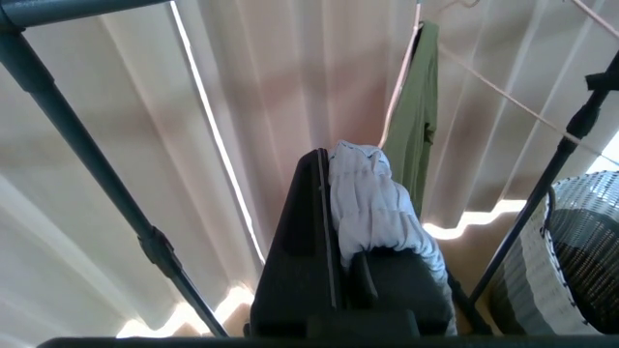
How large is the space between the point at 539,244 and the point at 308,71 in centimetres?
71.2

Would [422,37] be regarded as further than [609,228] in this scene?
No

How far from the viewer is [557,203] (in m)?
0.92

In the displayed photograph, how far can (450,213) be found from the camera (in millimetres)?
1129

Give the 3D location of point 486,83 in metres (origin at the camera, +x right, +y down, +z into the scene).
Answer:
(0.442, -0.222, 0.756)

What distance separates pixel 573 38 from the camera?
0.72 m

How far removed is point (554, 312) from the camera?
704 mm

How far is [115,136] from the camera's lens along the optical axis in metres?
0.60

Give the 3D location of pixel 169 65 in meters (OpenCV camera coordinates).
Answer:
(-0.234, -0.190, 0.542)

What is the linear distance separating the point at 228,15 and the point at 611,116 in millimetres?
1104

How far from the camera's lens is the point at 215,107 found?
0.60 meters

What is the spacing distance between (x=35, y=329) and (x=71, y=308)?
129 millimetres

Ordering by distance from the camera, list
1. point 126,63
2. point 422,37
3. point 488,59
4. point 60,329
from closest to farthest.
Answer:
point 422,37 → point 126,63 → point 488,59 → point 60,329

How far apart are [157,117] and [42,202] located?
0.33 meters

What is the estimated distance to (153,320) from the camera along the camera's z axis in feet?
3.56

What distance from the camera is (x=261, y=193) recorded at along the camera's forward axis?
803 millimetres

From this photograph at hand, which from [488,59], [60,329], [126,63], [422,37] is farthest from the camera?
[60,329]

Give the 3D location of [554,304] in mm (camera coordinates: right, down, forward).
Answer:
(567, 294, 699)

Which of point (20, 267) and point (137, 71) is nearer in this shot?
point (137, 71)

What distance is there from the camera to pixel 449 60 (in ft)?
2.29

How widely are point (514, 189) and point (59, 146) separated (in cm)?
130.7

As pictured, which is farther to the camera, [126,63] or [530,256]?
[530,256]

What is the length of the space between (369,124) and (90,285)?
2.926ft
